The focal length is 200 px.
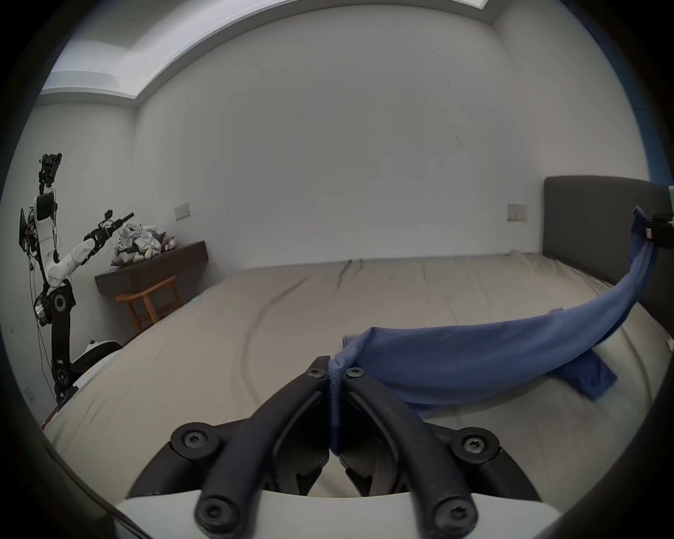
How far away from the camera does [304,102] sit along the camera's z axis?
81.6cm

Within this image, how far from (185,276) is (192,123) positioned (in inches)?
45.64

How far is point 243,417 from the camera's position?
25.2 centimetres

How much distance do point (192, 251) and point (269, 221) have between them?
56.6 centimetres

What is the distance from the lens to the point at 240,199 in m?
1.037

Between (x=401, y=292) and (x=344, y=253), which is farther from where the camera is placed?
(x=344, y=253)

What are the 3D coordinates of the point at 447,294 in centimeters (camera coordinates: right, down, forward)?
(35.8, 8.0, 58.4)

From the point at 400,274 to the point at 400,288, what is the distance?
13.9cm

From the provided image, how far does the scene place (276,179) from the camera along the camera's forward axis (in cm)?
97.7

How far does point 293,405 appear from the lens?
0.206ft

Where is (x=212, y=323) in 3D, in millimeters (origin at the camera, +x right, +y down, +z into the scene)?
(-414, 176, 567)

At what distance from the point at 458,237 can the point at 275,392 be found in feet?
3.524

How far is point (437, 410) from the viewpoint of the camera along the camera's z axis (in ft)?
0.736

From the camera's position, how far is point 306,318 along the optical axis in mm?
564

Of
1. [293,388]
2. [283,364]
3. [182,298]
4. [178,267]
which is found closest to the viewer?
[293,388]

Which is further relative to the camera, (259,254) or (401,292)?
(259,254)

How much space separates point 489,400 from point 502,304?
0.377 metres

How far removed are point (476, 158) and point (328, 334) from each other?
3.678 feet

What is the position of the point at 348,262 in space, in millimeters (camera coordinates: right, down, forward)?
(55, -41, 1038)

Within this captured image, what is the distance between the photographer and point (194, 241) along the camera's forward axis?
117.1cm

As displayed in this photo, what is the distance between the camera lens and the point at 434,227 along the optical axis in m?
0.950

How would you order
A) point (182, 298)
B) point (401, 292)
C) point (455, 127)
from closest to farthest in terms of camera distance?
point (401, 292)
point (455, 127)
point (182, 298)

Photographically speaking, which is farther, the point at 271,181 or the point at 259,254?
the point at 259,254
